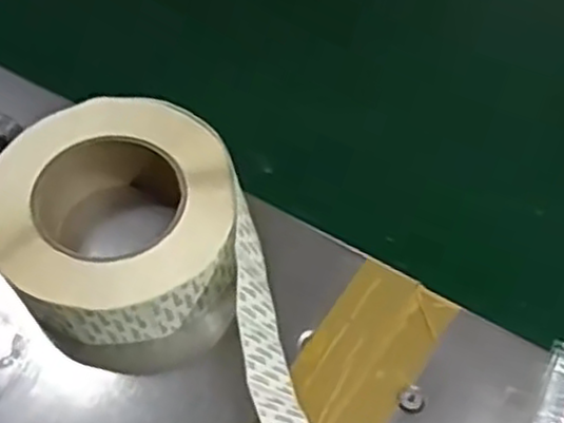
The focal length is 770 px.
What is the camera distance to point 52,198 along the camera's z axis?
17.36 inches

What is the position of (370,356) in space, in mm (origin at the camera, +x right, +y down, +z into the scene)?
(48, 77, 401)

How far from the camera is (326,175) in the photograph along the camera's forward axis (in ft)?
1.875

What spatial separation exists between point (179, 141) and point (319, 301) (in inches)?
4.52

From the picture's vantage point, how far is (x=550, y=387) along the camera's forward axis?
1.139ft

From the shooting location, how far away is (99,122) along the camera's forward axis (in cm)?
43.7

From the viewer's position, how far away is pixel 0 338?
41.7 cm

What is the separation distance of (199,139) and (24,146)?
96 mm

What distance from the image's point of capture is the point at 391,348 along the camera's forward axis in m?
0.403

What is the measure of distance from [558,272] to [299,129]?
0.221 metres

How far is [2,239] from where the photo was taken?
0.405m

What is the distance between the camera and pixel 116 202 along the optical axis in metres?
0.470

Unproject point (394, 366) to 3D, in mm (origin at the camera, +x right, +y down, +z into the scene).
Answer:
(60, 82, 396)

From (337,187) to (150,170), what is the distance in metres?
0.160

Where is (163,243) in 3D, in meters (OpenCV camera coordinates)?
(-0.061, 0.017, 0.401)

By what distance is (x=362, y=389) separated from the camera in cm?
38.9
